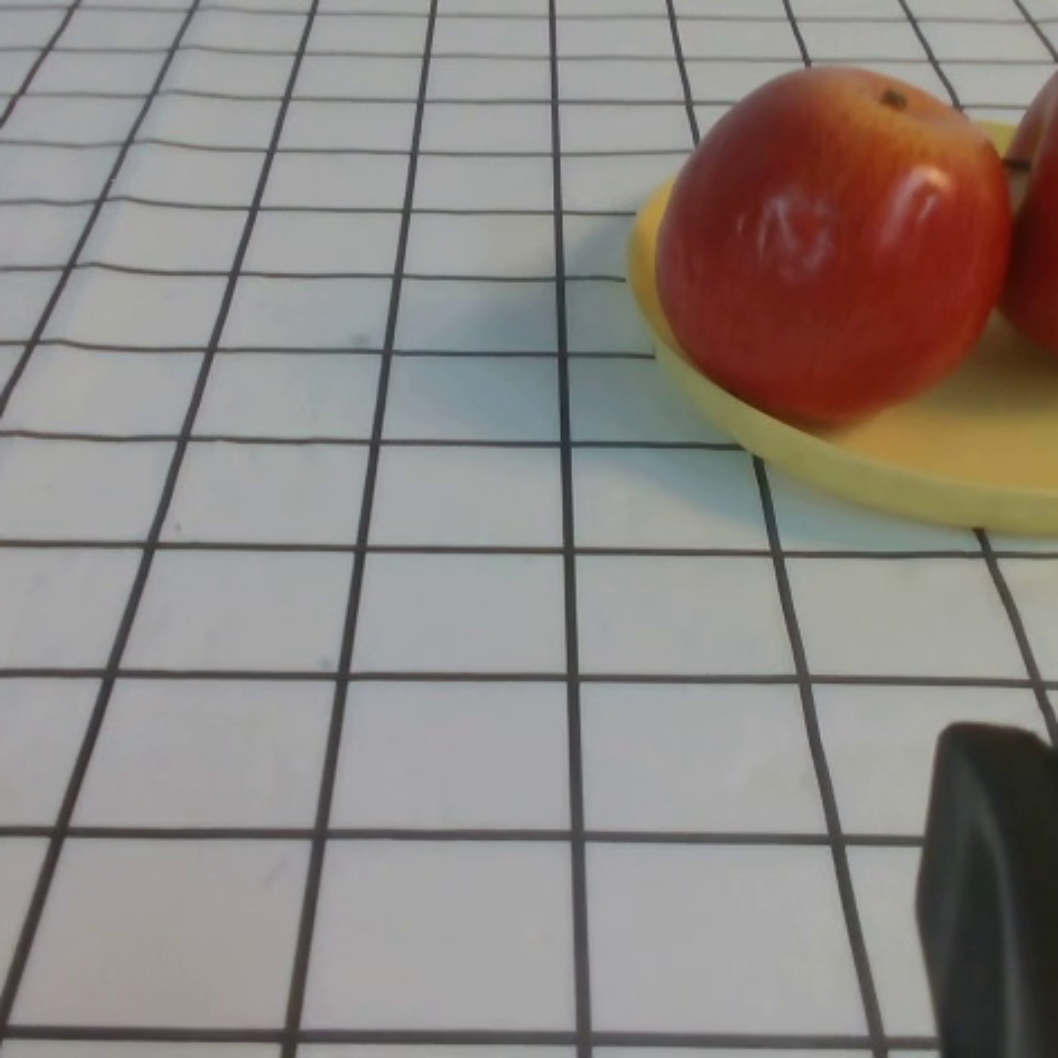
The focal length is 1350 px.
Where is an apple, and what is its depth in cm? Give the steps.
Pixel: (834, 229)
Edges: (753, 405), (912, 88)
Apparent size = √((912 - 753)² + (405 - 88)²) = 355 px
Real size ≈ 7.9 cm
Distance from the camera = focal length × real size / apparent size = 1350 × 7.9 / 355 = 30.0 cm
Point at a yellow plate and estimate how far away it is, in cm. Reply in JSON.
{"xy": [1025, 447], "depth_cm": 33.9}
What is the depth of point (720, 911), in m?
0.24
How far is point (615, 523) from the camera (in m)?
0.32
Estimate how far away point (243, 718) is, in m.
0.28
